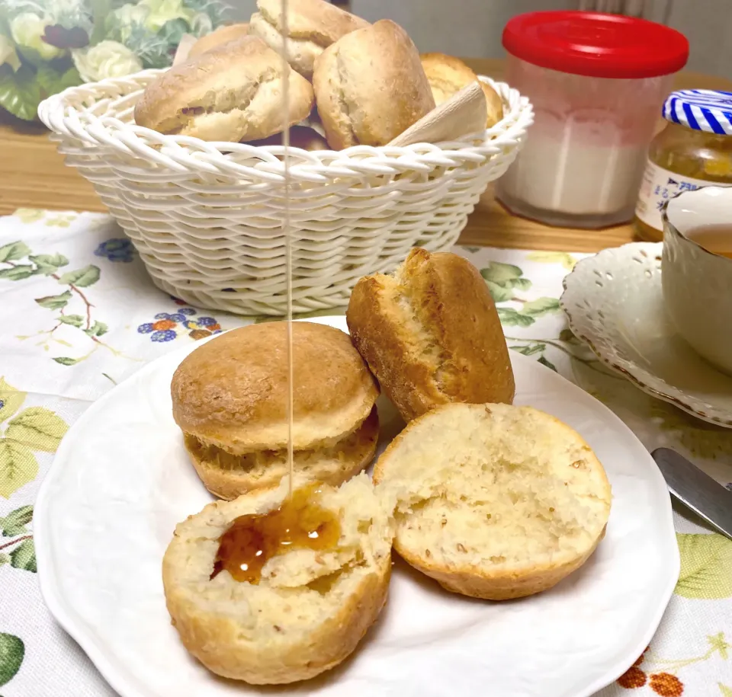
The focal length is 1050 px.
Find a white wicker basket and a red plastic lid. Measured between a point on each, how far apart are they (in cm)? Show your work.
White wicker basket: at (245, 199), depth ≈ 44.8 cm
Red plastic lid: at (596, 44), depth ≈ 57.3 cm
Difference across the image ≈ 20.5 cm
Depth difference = 57.3 − 44.8 = 12.5 cm
Straight-line distance = √(difference across the image² + depth difference²) = √(20.5² + 12.5²) = 24.0 cm
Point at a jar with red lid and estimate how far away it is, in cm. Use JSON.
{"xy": [586, 112], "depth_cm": 56.9}
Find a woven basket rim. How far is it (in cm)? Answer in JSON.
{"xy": [267, 156], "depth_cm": 43.7}
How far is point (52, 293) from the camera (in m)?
0.530
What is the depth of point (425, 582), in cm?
37.2
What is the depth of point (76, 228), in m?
0.589
